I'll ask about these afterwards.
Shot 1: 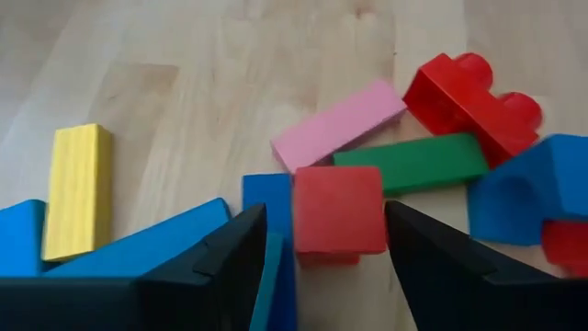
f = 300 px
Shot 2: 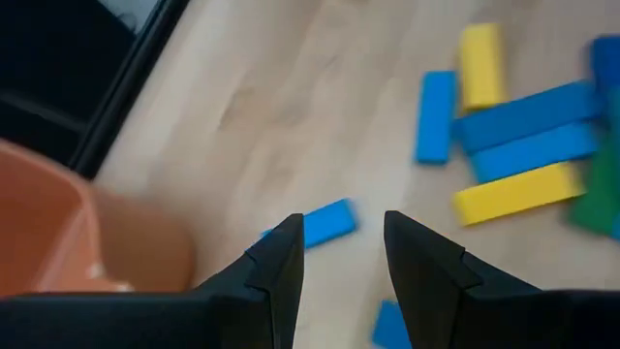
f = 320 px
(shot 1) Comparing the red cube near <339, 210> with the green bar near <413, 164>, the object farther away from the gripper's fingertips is the green bar.
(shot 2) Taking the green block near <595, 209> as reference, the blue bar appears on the left side in the photo.
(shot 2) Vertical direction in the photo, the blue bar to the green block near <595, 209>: down.
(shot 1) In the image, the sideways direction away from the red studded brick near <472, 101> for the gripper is left.
